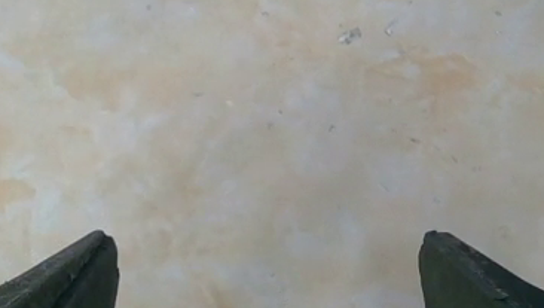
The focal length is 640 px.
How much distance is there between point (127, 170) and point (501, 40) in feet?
0.470

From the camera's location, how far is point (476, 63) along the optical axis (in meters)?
0.229

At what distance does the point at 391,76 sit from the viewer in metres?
0.232

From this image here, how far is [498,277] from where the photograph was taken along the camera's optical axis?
11.0cm

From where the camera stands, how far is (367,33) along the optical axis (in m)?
0.241

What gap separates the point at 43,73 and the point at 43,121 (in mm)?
22

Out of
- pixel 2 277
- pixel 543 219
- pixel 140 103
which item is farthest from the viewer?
pixel 140 103

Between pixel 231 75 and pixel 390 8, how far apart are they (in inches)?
2.59

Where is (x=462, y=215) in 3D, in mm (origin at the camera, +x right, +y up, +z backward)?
(62, -20, -206)

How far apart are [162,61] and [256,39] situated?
0.122 ft

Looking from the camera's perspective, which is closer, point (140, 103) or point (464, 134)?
point (464, 134)

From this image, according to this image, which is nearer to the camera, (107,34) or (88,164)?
(88,164)

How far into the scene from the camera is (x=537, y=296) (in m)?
0.100

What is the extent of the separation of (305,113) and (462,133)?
0.181ft

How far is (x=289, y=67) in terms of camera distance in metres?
0.240

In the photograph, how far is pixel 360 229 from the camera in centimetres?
21.0

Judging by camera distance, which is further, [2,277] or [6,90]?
[6,90]

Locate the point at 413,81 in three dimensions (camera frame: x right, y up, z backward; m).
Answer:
(0.051, 0.026, -0.230)

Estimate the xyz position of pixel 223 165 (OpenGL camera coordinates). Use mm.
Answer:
(-17, -4, -227)

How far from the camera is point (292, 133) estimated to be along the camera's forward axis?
0.749 ft

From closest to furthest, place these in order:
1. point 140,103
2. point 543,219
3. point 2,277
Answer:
point 543,219 < point 2,277 < point 140,103

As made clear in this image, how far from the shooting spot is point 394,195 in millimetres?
213
